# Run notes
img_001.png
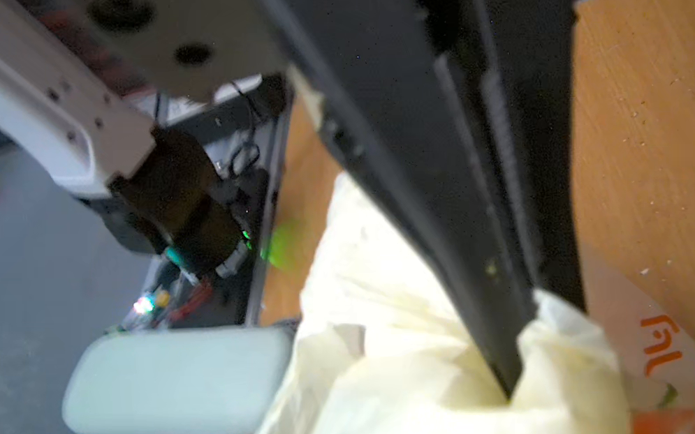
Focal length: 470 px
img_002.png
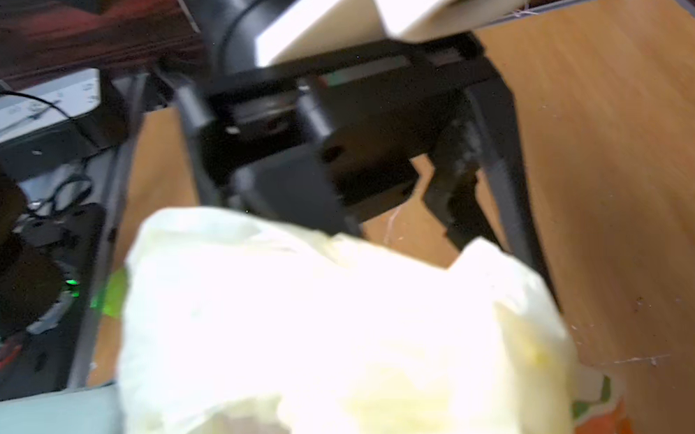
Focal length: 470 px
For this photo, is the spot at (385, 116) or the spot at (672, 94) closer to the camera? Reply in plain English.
Comparing the spot at (385, 116) and the spot at (672, 94), the smaller distance from the camera belongs to the spot at (385, 116).

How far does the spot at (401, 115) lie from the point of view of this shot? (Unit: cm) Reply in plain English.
The range from the camera to the spot at (401, 115) is 14.9 centimeters.

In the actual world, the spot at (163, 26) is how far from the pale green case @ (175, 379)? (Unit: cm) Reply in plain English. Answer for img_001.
As the crow flies, the spot at (163, 26) to the pale green case @ (175, 379) is 38.0 centimeters.

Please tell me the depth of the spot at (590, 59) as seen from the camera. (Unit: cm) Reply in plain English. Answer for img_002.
Looking through the camera, the spot at (590, 59) is about 50.7 centimeters away.

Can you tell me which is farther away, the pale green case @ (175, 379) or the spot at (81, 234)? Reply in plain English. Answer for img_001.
Comparing the spot at (81, 234) and the pale green case @ (175, 379), the more distant object is the spot at (81, 234).

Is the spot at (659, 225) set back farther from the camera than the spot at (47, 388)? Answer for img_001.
no

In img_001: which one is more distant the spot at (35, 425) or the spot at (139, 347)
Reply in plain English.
Seen from the camera, of the spot at (35, 425) and the spot at (139, 347) the further one is the spot at (35, 425).

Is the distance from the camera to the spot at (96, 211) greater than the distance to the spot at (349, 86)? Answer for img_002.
yes

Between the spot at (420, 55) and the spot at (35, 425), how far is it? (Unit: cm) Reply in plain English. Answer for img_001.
In the real scene, the spot at (35, 425) and the spot at (420, 55) are separated by 56.7 centimeters, point to point.

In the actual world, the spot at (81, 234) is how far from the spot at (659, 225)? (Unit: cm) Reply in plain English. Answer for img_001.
The segment joining the spot at (81, 234) and the spot at (659, 225) has a length of 63.4 centimeters.

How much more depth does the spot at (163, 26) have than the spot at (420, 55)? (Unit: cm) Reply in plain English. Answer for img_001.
Along the viewing axis, the spot at (163, 26) lies beyond the spot at (420, 55) by 2.1 centimeters.

